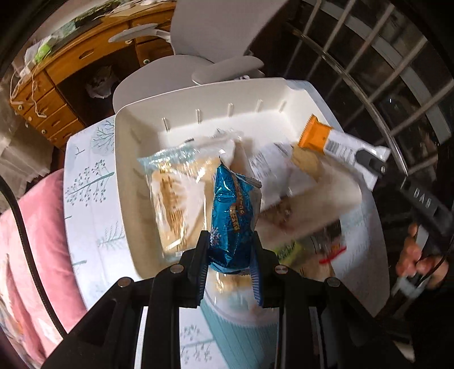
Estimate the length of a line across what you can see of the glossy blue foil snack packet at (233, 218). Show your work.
Physical size ~ 2.6 cm
Edge pixels: (211, 216), (255, 221)
Size in the image = sqrt((255 - 211)**2 + (221 - 216)**2) = 44 px
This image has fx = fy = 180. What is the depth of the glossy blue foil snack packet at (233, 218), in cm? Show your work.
Depth = focal length * physical size / size in the image = 180 * 2.6 / 44 = 10.6 cm
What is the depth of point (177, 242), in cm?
19.0
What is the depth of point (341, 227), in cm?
28.3
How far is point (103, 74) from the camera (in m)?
0.84
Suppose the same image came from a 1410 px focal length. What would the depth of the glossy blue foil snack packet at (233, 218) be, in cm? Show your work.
Depth = focal length * physical size / size in the image = 1410 * 2.6 / 44 = 83.3 cm
